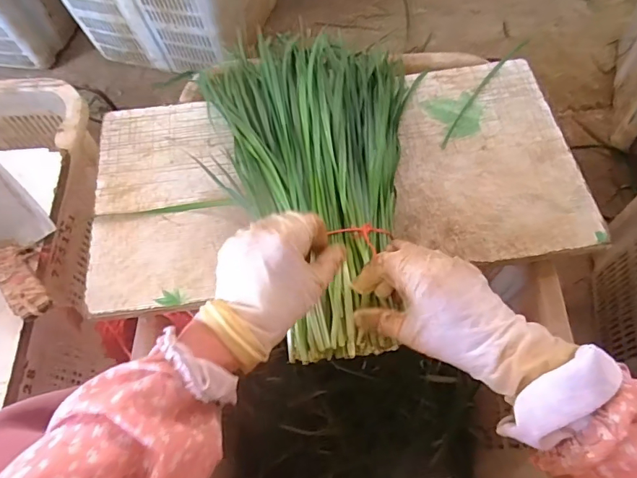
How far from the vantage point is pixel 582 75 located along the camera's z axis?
46.42 inches

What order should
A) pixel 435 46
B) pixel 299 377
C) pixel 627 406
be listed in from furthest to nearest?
pixel 435 46 → pixel 299 377 → pixel 627 406

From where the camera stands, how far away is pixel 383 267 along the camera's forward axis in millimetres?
371

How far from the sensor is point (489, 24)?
1.239m

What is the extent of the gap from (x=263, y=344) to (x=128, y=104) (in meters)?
1.080

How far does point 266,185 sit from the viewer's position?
50.5cm

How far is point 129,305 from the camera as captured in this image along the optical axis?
0.493 meters

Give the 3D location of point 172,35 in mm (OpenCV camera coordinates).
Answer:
(-350, -491, 1066)

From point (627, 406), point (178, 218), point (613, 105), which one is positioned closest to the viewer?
point (627, 406)

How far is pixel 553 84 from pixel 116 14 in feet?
3.656

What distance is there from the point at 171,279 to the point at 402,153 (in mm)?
327

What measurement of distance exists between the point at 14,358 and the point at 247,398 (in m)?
0.381

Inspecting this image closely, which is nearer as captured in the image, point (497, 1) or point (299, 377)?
point (299, 377)

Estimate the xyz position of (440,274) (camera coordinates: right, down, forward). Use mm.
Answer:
(96, 27, 348)

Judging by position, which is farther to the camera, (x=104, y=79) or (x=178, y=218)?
(x=104, y=79)

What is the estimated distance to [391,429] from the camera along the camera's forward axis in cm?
74.0

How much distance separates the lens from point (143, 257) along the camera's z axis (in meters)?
0.520

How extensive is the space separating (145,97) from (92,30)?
0.199 meters

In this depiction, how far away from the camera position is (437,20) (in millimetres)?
1227

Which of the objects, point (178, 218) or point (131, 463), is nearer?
point (131, 463)

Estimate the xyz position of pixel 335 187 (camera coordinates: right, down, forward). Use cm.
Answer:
(1.8, -5.4, 46.7)

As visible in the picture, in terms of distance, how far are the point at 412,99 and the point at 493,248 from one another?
0.243 meters

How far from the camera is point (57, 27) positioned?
126.9 cm
